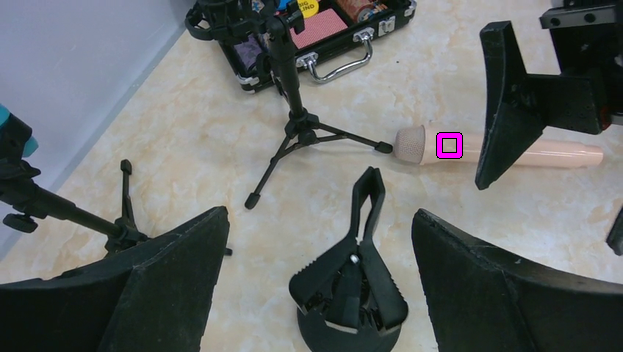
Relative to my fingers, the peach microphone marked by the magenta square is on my right.
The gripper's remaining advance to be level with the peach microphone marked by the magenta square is 189 mm.
